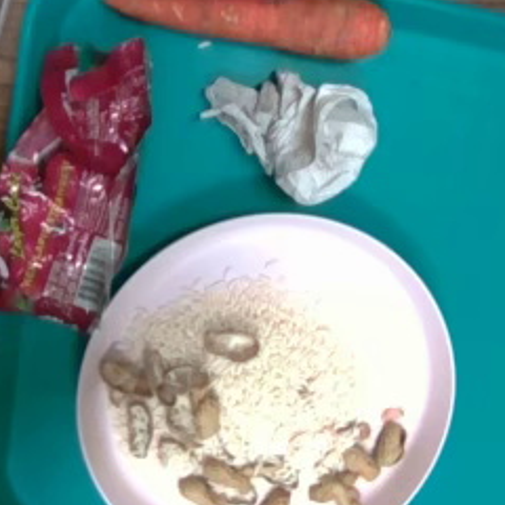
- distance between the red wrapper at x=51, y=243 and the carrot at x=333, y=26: 15.8 cm.
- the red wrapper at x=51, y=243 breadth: 5.5 cm.
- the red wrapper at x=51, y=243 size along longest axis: 11.0 cm.
